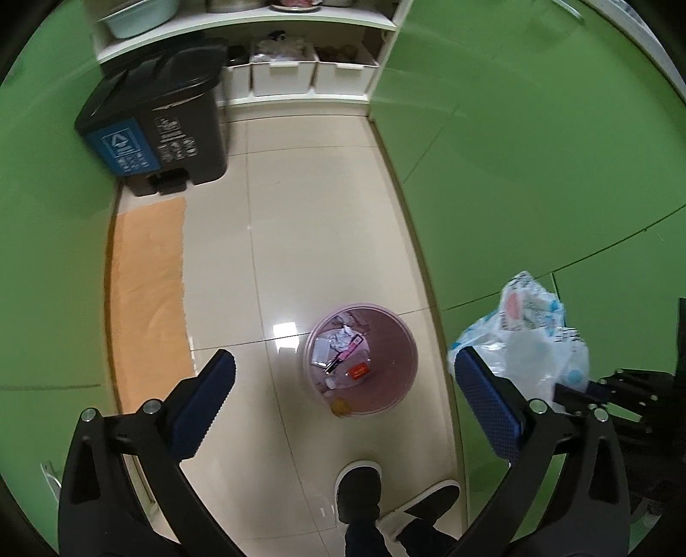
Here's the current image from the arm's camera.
What depth would a depth sensor at the camera report for the spot at (x=290, y=261)? Round it. -> 69 centimeters
Depth estimate for the spot at (x=330, y=336), please. Round it. -> 62 centimeters
What is the distance between the camera and the spot at (x=236, y=218)? Round it. -> 69 centimeters
